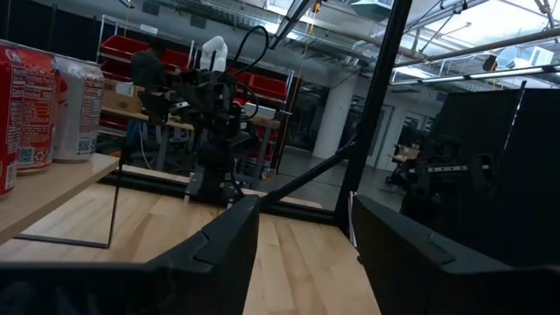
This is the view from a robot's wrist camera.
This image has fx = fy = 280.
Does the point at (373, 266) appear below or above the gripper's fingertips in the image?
The point at (373, 266) appears below the gripper's fingertips in the image.
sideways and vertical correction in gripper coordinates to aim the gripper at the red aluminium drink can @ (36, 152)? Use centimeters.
In the end effector's frame, pointing the fingers straight at the red aluminium drink can @ (36, 152) calls for a shift of 25.6 centimeters left and 3.3 centimeters down.
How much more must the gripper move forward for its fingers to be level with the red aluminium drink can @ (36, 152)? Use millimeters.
168 millimeters along the approach axis.
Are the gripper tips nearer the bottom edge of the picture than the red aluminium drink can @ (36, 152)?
Yes.
